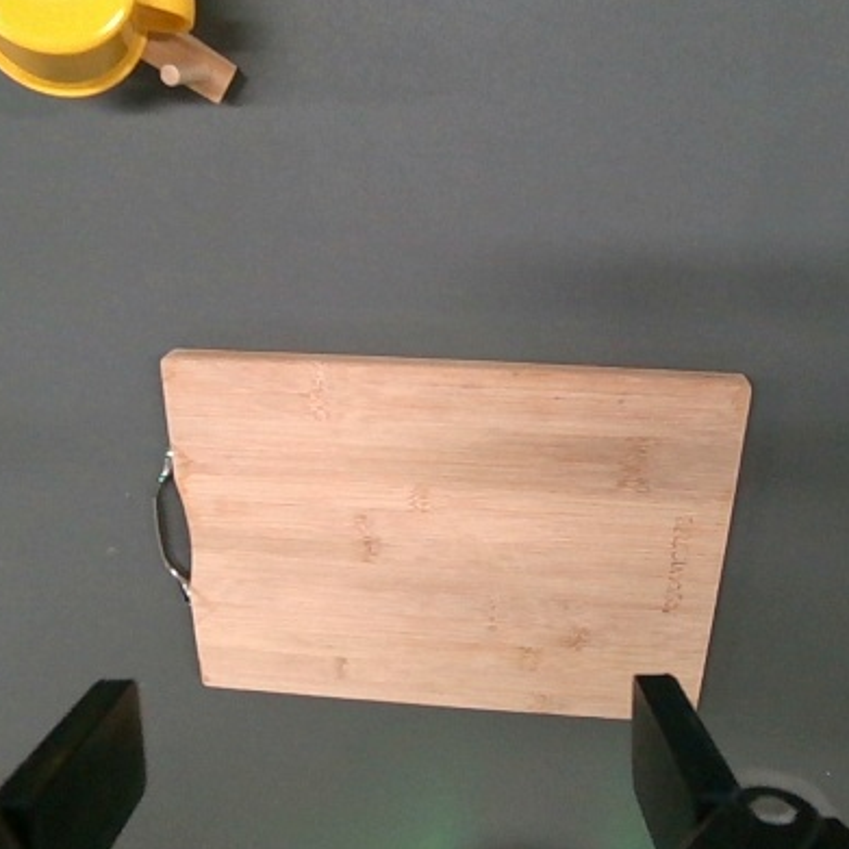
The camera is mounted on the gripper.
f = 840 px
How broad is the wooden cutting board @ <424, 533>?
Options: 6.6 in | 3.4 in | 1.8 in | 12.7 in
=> 12.7 in
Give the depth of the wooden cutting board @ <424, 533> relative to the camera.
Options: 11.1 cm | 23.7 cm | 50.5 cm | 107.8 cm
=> 50.5 cm
